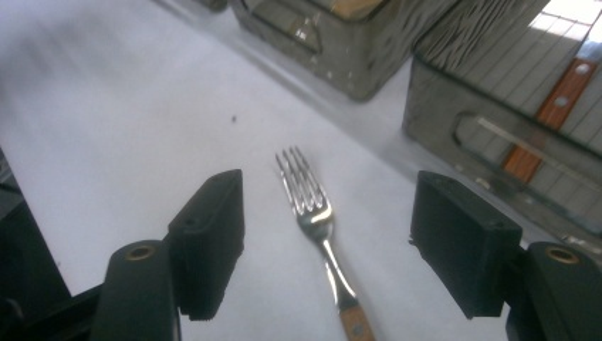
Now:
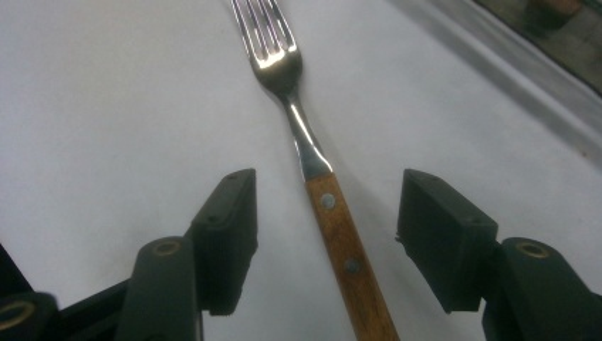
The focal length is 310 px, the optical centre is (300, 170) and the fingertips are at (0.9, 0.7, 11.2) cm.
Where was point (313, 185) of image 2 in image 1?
[345, 316]
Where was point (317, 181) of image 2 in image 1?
[348, 312]
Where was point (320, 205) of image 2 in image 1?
[351, 332]
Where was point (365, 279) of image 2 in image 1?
out of view
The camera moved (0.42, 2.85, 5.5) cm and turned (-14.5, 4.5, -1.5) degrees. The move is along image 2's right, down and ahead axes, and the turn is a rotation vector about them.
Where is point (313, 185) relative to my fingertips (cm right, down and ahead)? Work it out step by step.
Same point in image 1: (345, 316)
Lens distortion: small
Without the rotation = (345, 316) rotated by (14.5, -4.5, 1.5) degrees = (315, 229)
Shift in y = 229 - 185 = 44 px
Pixels from centre = 229 - 170 = 59 px
Depth = (focal length * move down - pixels from centre * move ahead) / shift = (310 * 2.85 - 59 * 5.5) / 44 = (883.5 - 324.5) / 44 = 559 / 44 = 12.7 cm
Right of the camera = (x - centre x) * depth / focal length = (313 - 300) * 12.7 / 310 = 0.5 cm
Down from the camera = (y - centre y) * depth / focal length = (185 - 170) * 12.7 / 310 = 0.6 cm
From the fingertips = (right, down, depth) - fingertips = (0.5, 0.6, 12.7) - (0.9, 0.7, 11.2) = (-0.4, -0.1, 1.5) cm
Between the fingers? maybe
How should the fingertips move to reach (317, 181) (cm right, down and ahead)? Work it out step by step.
Same point in image 1: (348, 312)
Lens distortion: small
Without the rotation = (348, 312) rotated by (14.5, -4.5, 1.5) degrees = (318, 225)
Shift in y = 225 - 181 = 44 px
Pixels from centre = 225 - 170 = 55 px
Depth = (focal length * move down - pixels from centre * move ahead) / shift = (310 * 2.85 - 55 * 5.5) / 44 = (883.5 - 302.5) / 44 = 581 / 44 = 13.2 cm
Right of the camera = (x - centre x) * depth / focal length = (317 - 300) * 13.2 / 310 = 0.7 cm
Down from the camera = (y - centre y) * depth / focal length = (181 - 170) * 13.2 / 310 = 0.5 cm
From the fingertips = (right, down, depth) - fingertips = (0.7, 0.5, 13.2) - (0.9, 0.7, 11.2) = (-0.2, -0.2, 2.0) cm
Between the fingers? no
